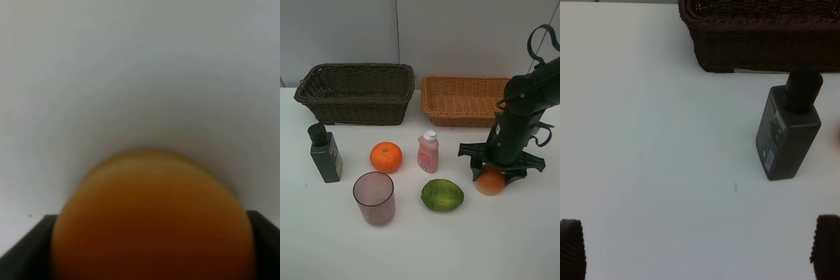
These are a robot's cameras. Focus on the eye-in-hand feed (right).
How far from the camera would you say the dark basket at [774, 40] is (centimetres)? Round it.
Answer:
Around 49 centimetres.
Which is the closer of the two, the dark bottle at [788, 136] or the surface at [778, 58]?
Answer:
The dark bottle at [788, 136].
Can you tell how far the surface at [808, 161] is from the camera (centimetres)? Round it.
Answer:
Around 46 centimetres.
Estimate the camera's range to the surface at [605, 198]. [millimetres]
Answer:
Around 411 millimetres.
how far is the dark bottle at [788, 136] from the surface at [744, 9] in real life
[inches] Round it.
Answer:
Around 14 inches.
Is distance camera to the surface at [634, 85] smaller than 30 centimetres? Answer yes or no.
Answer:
No.
